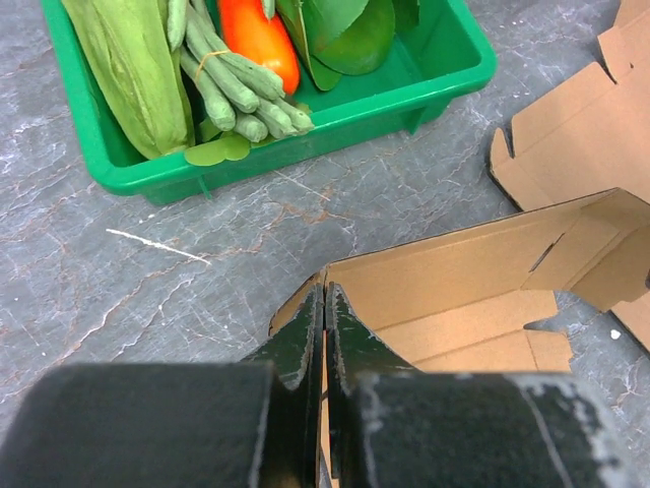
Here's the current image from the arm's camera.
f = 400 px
Q1. Which side of centre, left or right, is the only one the part of the green vegetable crate at (443, 60) is present in?
A1. right

Q2. Is it false that the green vegetable crate at (443, 60) sits left of the photo's centre?
A2. yes

